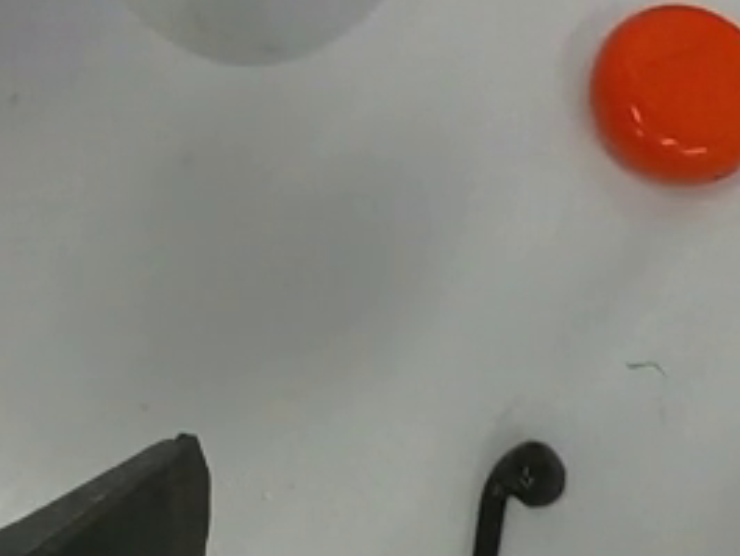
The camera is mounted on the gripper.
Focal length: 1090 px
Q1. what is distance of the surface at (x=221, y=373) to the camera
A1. approx. 25.7 centimetres

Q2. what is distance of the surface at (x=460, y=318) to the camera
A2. approx. 26.5 centimetres

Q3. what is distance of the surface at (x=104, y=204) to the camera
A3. approx. 27.0 centimetres

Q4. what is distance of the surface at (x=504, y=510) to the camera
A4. approx. 24.7 centimetres

